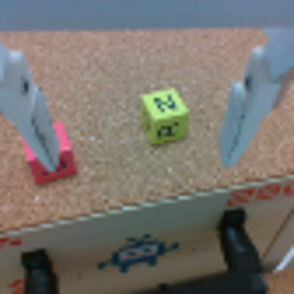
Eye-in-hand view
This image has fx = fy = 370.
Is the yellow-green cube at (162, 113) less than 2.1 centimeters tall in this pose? Nope.
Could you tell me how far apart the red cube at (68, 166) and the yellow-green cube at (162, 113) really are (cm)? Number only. 9.5
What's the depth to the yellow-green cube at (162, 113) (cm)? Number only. 33.2
